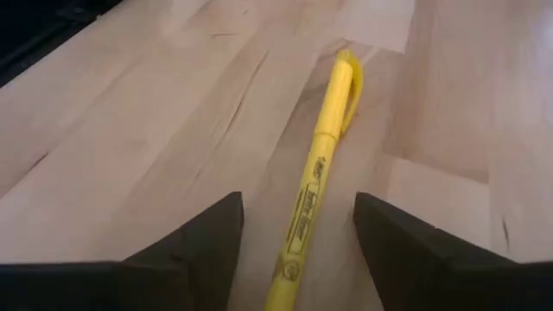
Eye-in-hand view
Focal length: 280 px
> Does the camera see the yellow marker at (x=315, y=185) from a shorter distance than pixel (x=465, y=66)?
yes
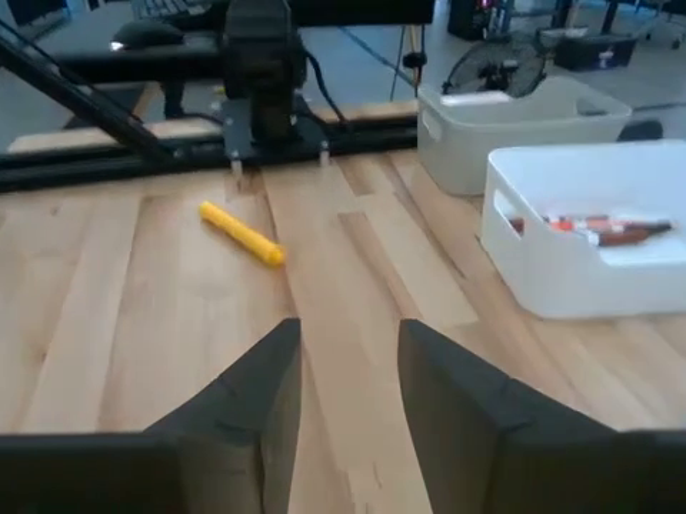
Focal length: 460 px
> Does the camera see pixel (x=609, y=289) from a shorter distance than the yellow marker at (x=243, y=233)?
yes
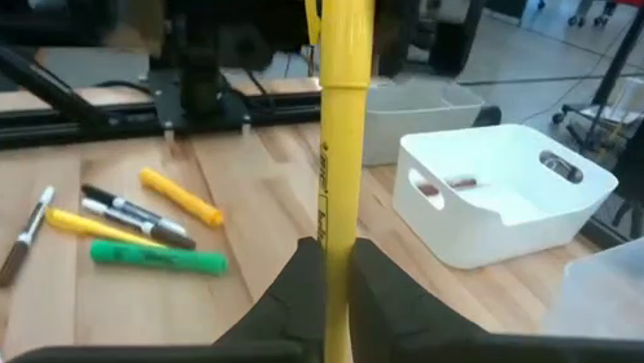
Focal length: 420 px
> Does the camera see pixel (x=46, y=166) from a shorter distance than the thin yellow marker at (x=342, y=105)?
no
